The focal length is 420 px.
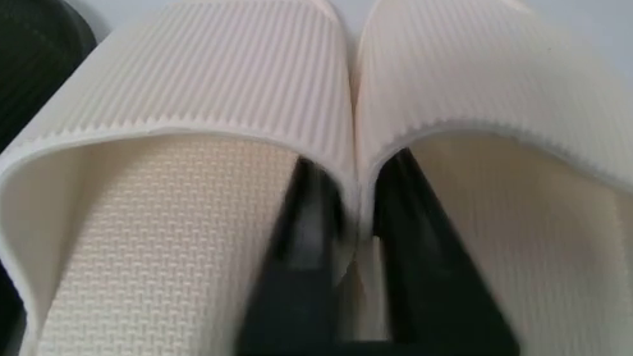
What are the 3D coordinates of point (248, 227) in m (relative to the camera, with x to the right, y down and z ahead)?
(-0.022, 0.016, 0.137)

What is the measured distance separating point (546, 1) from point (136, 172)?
220 millimetres

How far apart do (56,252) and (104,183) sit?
2.7 centimetres

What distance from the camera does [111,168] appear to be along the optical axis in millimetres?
147

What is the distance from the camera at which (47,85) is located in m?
0.14

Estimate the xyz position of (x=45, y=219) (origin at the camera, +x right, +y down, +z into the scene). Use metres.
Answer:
(-0.082, 0.012, 0.126)

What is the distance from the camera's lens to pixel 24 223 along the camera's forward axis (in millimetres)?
118

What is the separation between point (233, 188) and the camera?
0.472 ft

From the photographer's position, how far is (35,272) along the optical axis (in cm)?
12.6

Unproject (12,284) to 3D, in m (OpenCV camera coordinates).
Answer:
(-0.095, 0.033, 0.131)

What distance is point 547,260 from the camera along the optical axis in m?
0.13

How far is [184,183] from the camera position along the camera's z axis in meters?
0.15

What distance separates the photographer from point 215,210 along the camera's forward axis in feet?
0.47

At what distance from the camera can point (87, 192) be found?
146mm

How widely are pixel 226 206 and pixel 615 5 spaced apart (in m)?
0.23
